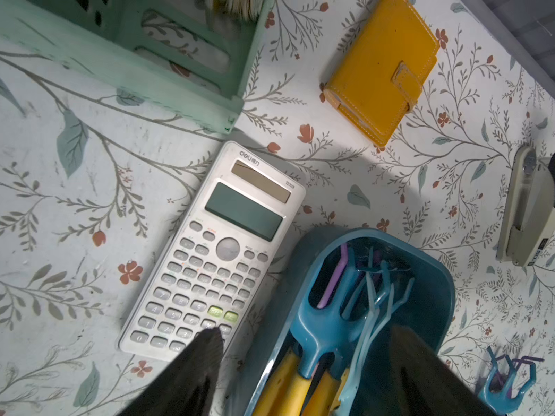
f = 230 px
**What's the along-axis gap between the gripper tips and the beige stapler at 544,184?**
Approximately 20.9 cm.

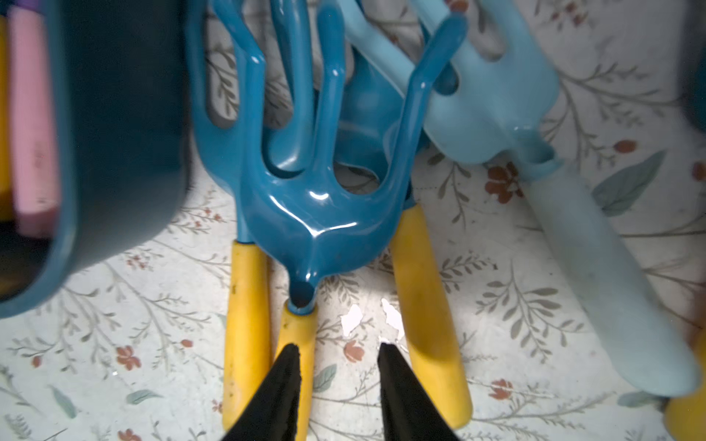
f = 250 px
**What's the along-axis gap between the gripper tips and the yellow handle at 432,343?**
Approximately 1.4 cm.

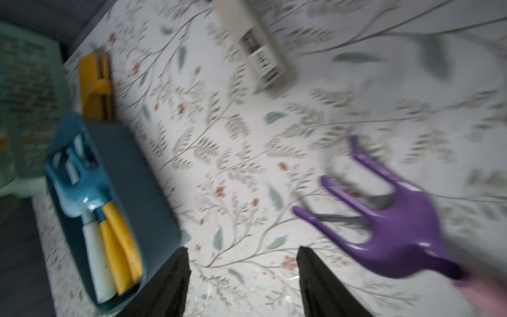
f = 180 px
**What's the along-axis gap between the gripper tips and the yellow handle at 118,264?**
Approximately 9.5 cm.

